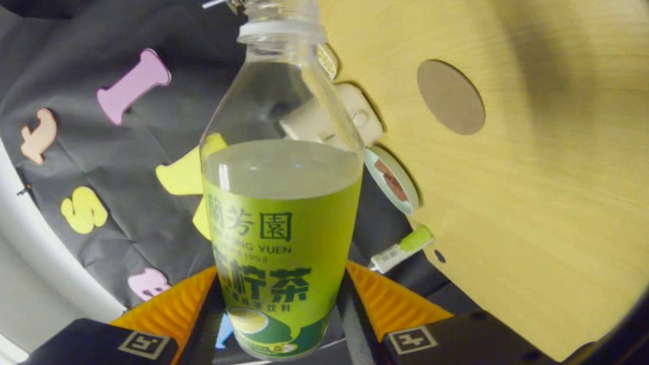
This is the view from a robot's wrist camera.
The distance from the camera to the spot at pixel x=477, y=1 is 149 mm.
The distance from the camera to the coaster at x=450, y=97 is 315 mm.
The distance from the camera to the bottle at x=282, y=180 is 79 mm.
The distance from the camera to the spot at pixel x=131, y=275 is 943 mm.
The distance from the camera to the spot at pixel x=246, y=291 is 93 mm.
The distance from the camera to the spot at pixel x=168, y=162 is 845 mm.
